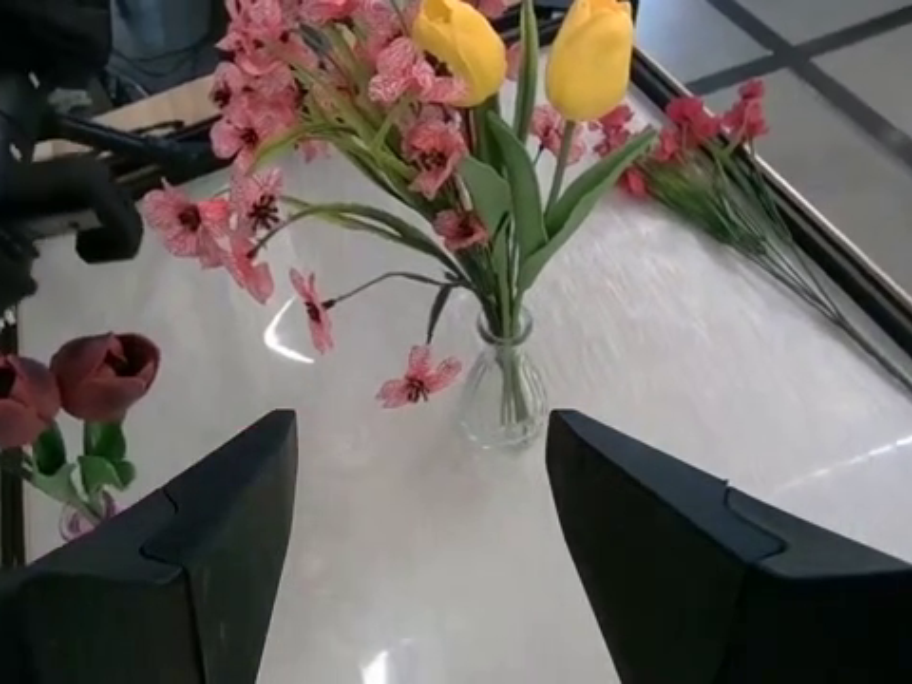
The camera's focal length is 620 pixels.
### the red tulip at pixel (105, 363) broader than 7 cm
no

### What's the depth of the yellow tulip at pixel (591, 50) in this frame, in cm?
23.7 cm

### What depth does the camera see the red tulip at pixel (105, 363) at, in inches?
9.1 in

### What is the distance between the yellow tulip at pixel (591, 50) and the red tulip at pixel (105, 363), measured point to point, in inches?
8.6 in

